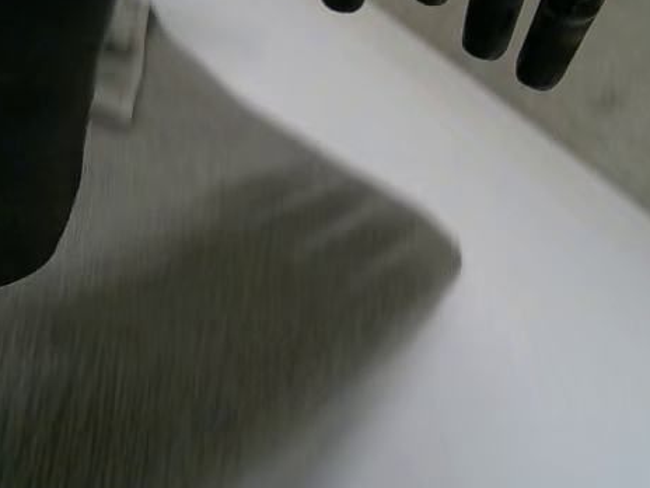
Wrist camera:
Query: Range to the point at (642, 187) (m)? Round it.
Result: 0.62 metres
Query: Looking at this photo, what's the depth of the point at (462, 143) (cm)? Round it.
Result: 49 centimetres
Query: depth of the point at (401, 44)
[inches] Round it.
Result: 25 inches
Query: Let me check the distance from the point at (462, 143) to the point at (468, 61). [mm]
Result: 246 millimetres
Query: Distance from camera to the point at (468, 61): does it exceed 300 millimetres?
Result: Yes
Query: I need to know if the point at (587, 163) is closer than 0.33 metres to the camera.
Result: No
